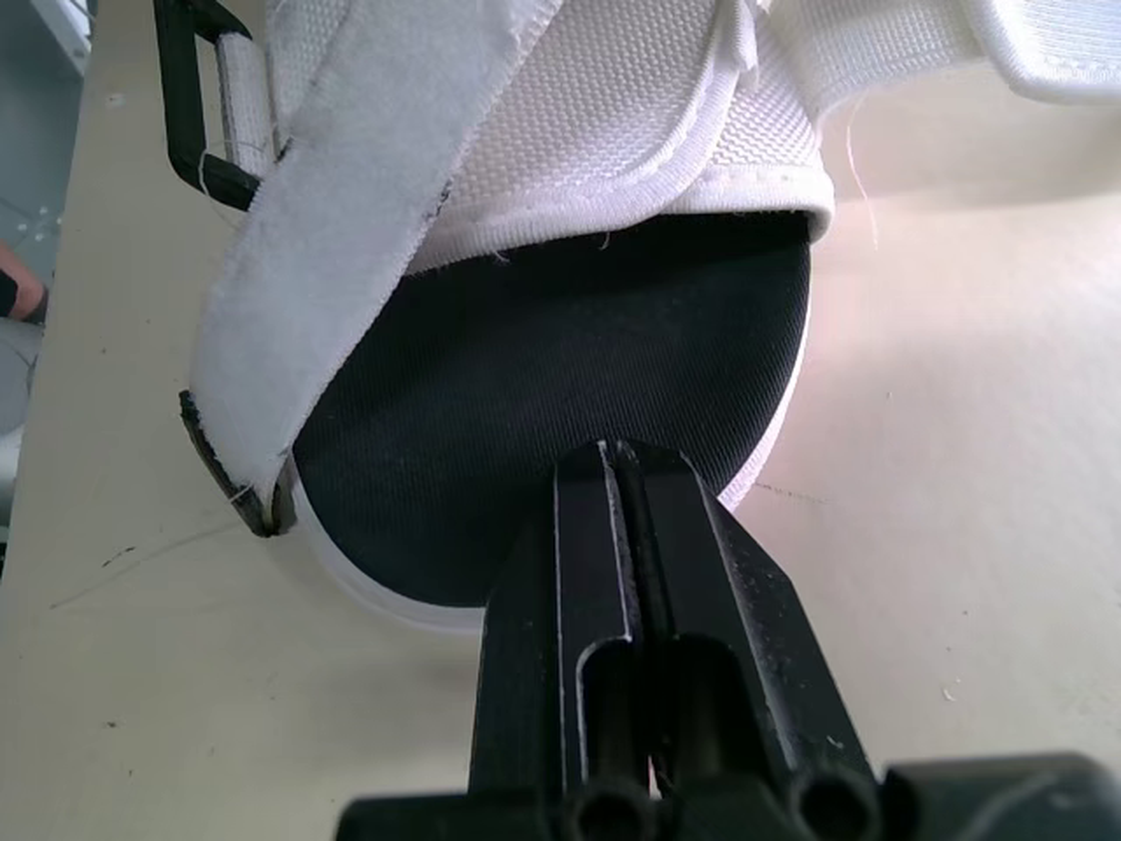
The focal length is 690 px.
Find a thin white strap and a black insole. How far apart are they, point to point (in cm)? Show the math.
Thin white strap: pixel (414, 70), depth ≈ 7.0 cm
Black insole: pixel (655, 332), depth ≈ 11.6 cm
Offset in the image plane ≈ 3.7 cm
Depth offset = 11.6 - 7.0 = 4.6 cm
Straight-line distance = √(offset in the image plane² + depth offset²) = √(3.7² + 4.6²) = 5.9 cm
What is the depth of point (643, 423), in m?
0.109
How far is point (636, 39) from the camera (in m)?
0.091
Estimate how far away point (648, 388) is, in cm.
11.1
